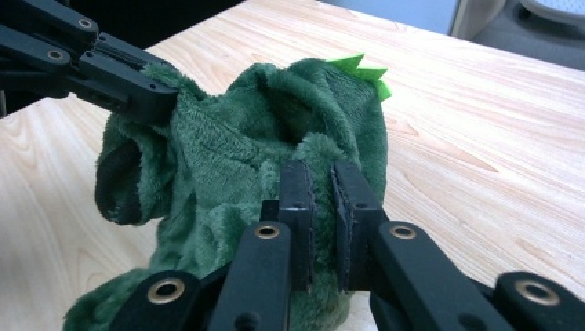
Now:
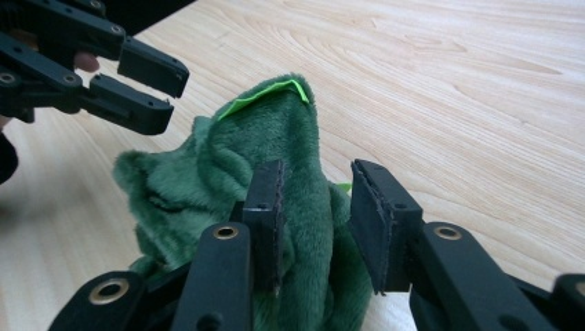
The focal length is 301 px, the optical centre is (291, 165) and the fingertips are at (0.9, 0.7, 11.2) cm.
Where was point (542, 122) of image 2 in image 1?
[478, 224]
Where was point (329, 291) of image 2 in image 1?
out of view
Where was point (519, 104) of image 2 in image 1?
[459, 201]
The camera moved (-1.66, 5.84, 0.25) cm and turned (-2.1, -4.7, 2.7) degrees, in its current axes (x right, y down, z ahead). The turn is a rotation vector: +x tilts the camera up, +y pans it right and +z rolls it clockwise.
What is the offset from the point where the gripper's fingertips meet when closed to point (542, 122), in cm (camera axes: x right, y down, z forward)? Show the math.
In image 1: (478, 224)
Lens distortion: small
With the camera's turn undone = (478, 224) rotated by (2.1, 4.7, -2.7) degrees = (515, 206)
Shift in y = 206 - 122 = 84 px
Pixels from centre = 206 - 165 = 41 px
Depth = (focal length · move down - pixels from centre · move ahead) / shift = (301 · 5.84 - 41 · 0.25) / 84 = (1757.84 - 10.25) / 84 = 1747.59 / 84 = 20.8 cm
Right of the camera ≈ 17.5 cm
Down from the camera ≈ -3.0 cm
Offset = (right, down, depth) - fingertips = (17.5, -3.0, 20.8) - (0.9, 0.7, 11.2) = (16.6, -3.7, 9.6) cm
If I closed now, would that point be between the fingertips? no
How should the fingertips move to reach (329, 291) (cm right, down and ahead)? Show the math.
In image 1: out of view, so can't triangulate
Depth ≈ 13.4 cm
Right of the camera = (x - centre x) · depth / focal length = (329 - 291) · 13.4 / 301 = 1.7 cm
Down from the camera = (y - centre y) · depth / focal length = (291 - 165) · 13.4 / 301 = 5.6 cm
Offset = (right, down, depth) - fingertips = (1.7, 5.6, 13.4) - (0.9, 0.7, 11.2) = (0.8, 4.9, 2.2) cm
If I closed now, would that point be between the fingertips? no
